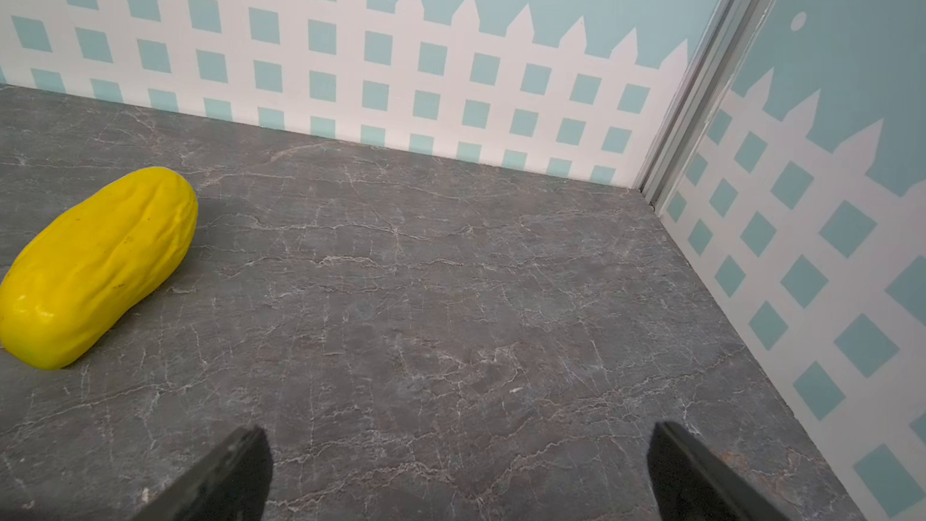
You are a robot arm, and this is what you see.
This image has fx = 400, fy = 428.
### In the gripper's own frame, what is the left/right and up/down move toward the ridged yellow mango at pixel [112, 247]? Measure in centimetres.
Left: 18.5 cm, down: 2.2 cm.

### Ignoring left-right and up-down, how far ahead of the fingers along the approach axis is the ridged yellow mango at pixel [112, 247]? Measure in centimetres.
12.9 cm.

